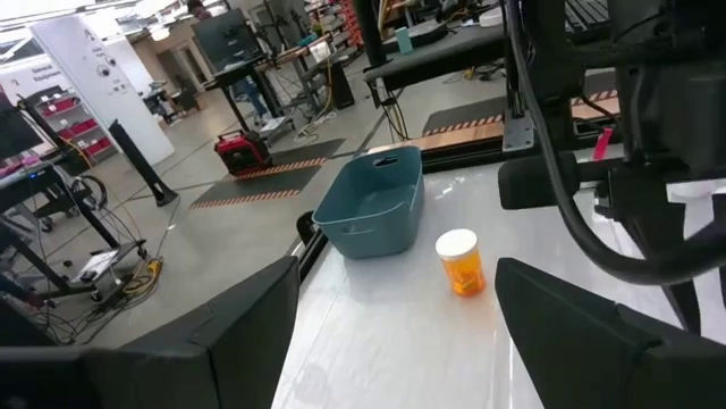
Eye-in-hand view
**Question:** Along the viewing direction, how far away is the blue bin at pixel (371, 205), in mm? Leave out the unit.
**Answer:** 657

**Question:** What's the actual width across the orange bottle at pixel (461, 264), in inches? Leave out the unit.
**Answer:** 1.6

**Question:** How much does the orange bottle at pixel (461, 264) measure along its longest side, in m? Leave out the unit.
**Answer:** 0.076

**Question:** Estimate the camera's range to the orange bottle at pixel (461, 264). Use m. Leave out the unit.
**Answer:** 0.390

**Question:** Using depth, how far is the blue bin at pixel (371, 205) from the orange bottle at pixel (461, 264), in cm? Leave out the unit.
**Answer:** 29.0

